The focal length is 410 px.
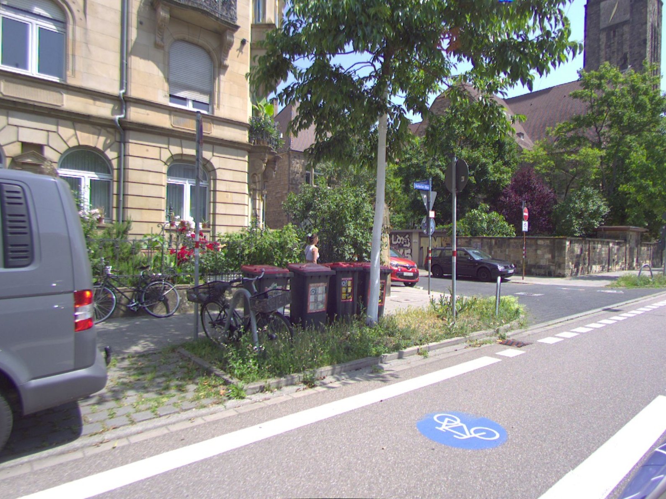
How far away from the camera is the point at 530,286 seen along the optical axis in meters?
15.7

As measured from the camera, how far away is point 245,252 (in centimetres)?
901

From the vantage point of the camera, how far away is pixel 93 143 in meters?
12.1

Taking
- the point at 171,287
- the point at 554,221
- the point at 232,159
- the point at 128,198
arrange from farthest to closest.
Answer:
the point at 554,221 → the point at 232,159 → the point at 128,198 → the point at 171,287

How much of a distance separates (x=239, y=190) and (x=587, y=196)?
22.2m

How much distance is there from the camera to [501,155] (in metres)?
28.1

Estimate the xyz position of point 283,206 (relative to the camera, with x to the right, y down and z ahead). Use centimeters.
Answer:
(-129, -109, 1079)

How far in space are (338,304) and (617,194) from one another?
30.0 m

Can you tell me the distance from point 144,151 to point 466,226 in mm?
17578

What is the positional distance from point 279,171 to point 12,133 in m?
28.3

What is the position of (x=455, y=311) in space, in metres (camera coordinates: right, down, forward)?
(2.48, 1.20, 8.33)

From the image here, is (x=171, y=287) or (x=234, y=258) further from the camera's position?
(x=234, y=258)

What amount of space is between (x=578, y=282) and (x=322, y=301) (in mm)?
14826

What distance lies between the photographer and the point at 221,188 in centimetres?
1440

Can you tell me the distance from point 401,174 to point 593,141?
495 inches

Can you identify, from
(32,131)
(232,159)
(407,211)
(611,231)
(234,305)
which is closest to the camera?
(234,305)

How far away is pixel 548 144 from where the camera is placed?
29403mm

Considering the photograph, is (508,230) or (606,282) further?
(508,230)

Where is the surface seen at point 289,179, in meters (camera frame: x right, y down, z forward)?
(-3.89, -6.09, 37.31)

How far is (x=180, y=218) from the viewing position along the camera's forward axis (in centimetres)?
1372

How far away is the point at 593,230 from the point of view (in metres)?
25.8

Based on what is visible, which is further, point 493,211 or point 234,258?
point 493,211

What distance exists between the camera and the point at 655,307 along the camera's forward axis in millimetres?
10451
